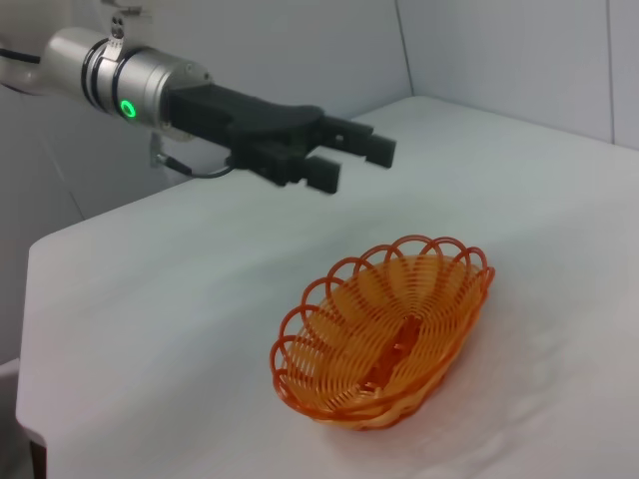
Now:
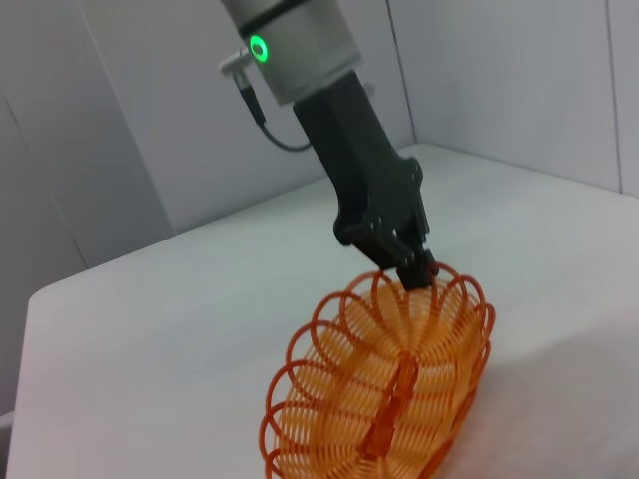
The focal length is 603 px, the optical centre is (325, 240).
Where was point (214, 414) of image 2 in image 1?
[214, 354]
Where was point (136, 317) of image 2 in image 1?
[136, 265]
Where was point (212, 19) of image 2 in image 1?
out of view
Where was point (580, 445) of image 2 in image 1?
[564, 379]
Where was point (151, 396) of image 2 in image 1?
[153, 338]
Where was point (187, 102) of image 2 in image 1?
[182, 51]
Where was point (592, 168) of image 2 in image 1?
[587, 119]
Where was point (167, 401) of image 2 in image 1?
[169, 342]
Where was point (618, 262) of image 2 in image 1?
[608, 211]
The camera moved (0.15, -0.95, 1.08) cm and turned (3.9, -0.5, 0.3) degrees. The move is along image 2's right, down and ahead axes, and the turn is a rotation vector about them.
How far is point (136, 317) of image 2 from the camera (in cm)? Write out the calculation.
Same point in image 1: (136, 265)
Lens distortion: small
Without the rotation = (136, 265) rotated by (-3.9, 0.5, -0.3) degrees = (141, 307)
Shift in y = 307 - 317 = -10 px
Pixels from centre = 307 - 240 = 67 px
Depth = (focal length * move down - pixels from centre * move ahead) / shift = (603 * (-0.95) - 67 * 1.08) / (-10) = (-572.85 - 72.36) / (-10) = -645.21 / (-10) = 64.5 cm
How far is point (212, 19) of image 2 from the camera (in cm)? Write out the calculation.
Same point in image 1: out of view, so can't triangulate
Depth by eye: about 80.1 cm
